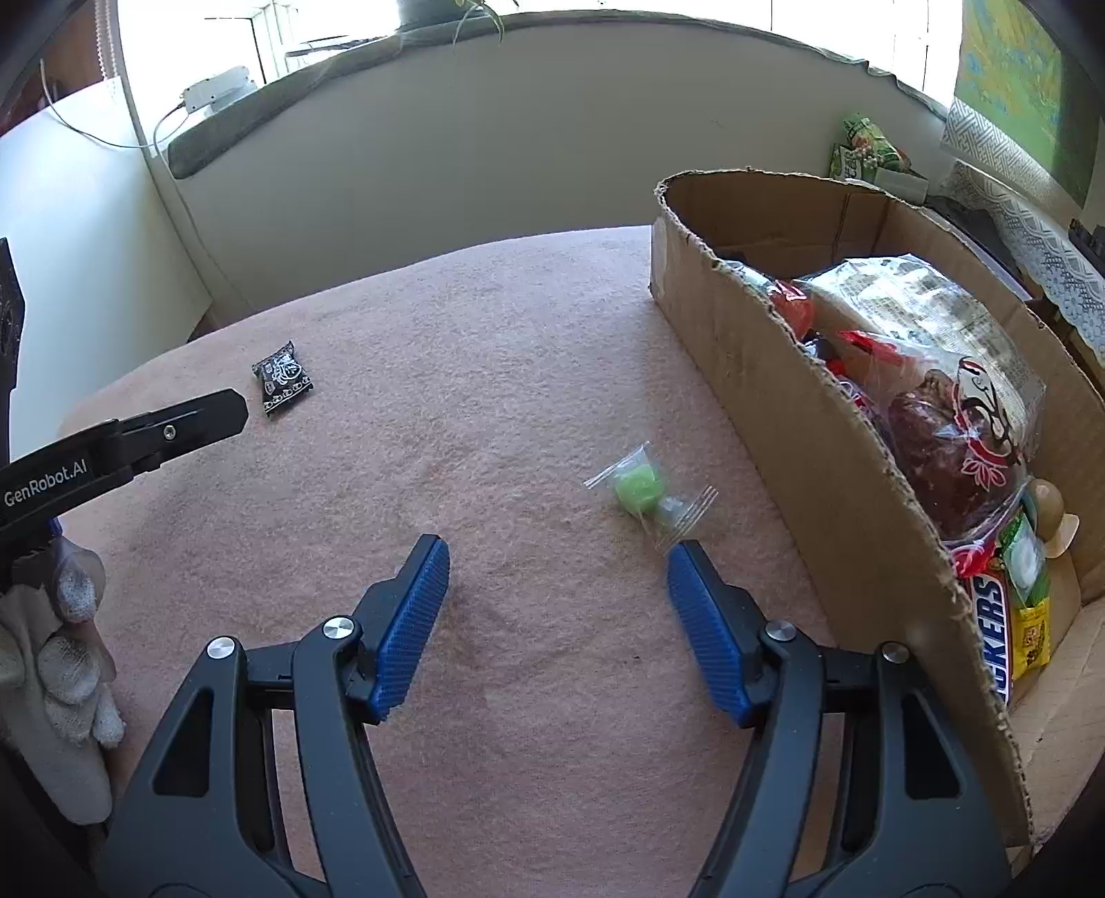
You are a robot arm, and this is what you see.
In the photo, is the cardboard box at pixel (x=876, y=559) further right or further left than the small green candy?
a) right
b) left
a) right
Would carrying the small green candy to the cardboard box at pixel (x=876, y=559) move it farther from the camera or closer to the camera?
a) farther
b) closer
b) closer
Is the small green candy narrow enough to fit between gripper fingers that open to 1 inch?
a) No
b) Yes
b) Yes
